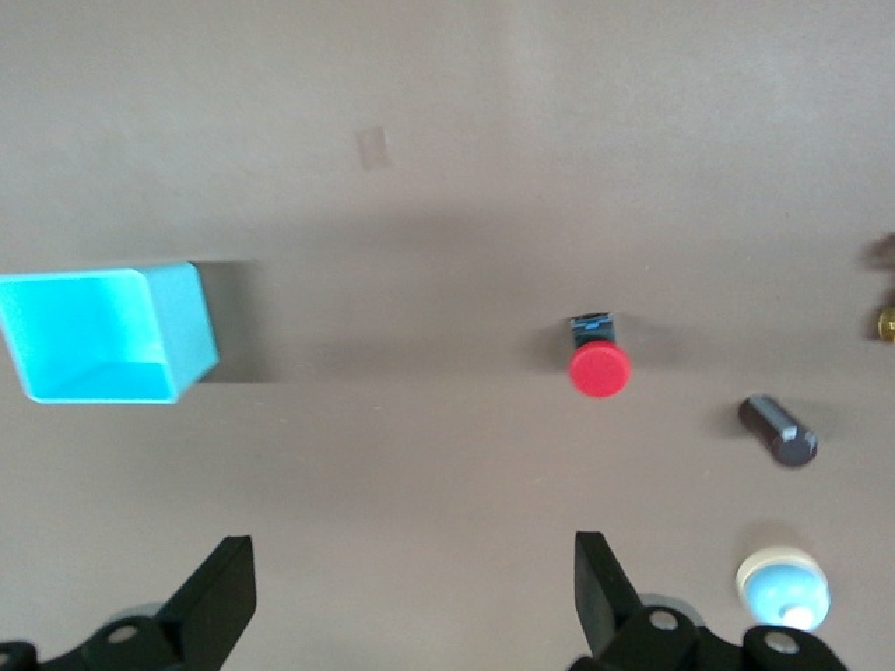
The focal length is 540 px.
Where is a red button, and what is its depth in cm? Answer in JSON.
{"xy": [602, 364], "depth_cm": 34.5}
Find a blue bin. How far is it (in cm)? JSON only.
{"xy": [122, 334], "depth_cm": 50.5}
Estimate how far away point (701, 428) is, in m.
0.422
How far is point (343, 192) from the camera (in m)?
0.417
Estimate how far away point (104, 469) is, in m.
0.567
